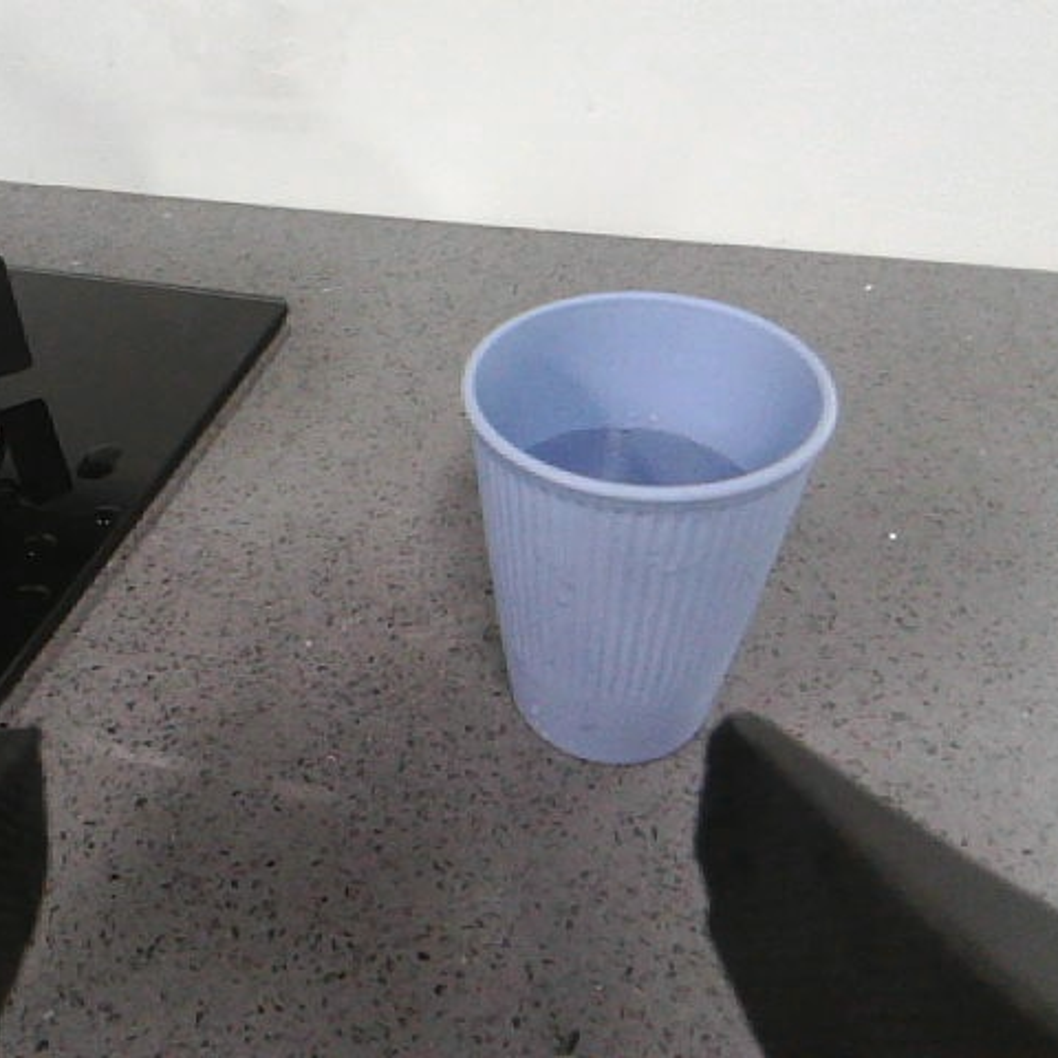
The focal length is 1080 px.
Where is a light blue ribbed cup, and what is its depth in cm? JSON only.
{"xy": [629, 578], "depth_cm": 23.4}
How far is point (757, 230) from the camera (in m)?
0.51
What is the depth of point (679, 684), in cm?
26.6
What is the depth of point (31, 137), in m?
0.60
